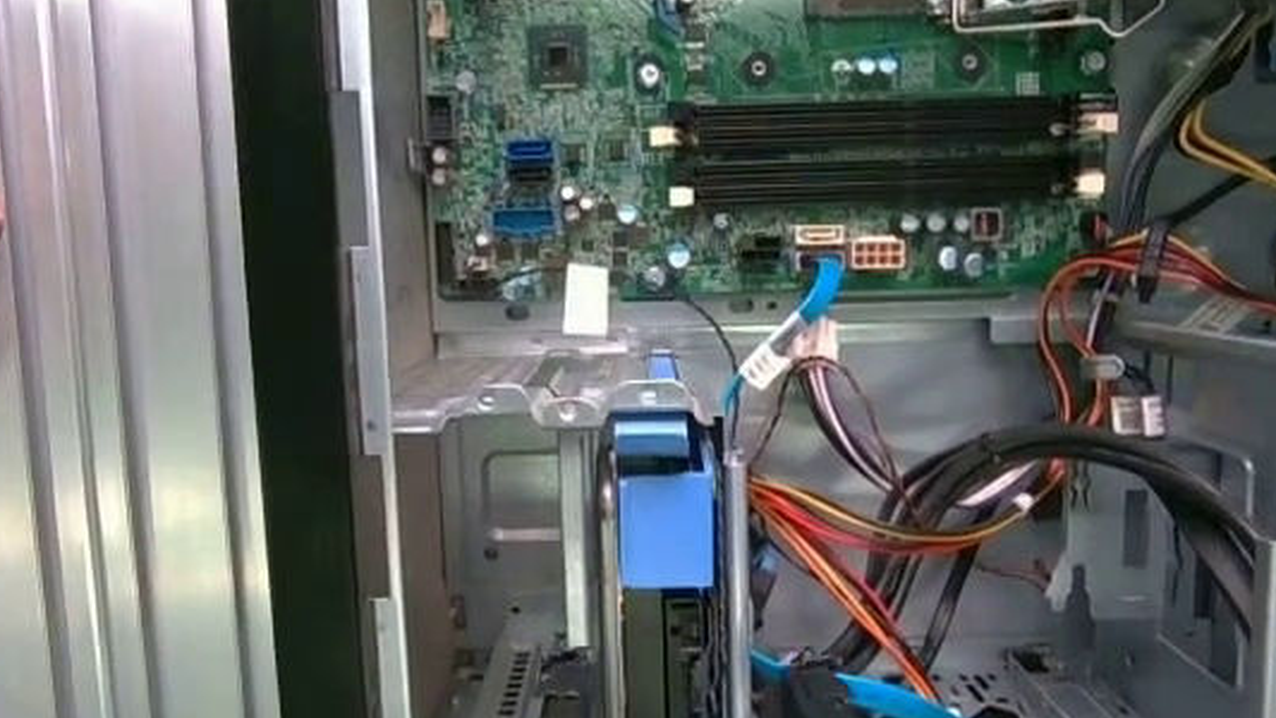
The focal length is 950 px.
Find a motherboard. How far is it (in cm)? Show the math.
Position in the image: (705, 87)
Edge pixels: (424, 32), (1102, 32)
Size in the image = 1102 - 424 = 678 px
Real size ~ 24.4 cm
Distance from the camera = focal length * real size / size in the image = 950 * 24.4 / 678 = 34.2 cm
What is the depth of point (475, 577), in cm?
38.1
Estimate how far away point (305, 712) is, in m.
0.206
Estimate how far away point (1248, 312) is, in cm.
30.6
